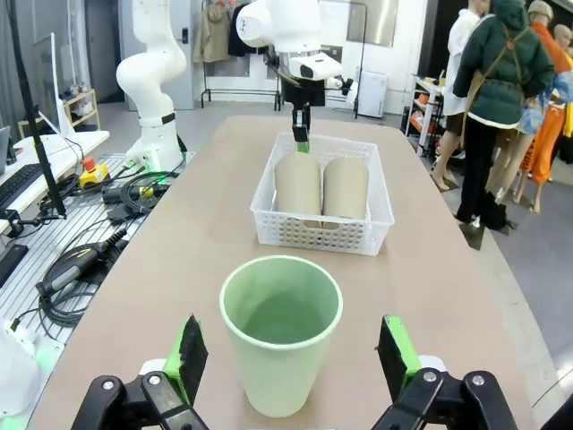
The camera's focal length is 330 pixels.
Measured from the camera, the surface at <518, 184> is 2.354 m away.
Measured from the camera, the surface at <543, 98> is 1.533 m away.
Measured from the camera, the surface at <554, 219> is 2.241 m away.
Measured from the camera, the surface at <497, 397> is 0.078 m away.
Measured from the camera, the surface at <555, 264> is 1.768 m away.
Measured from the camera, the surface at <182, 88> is 3.589 m away.
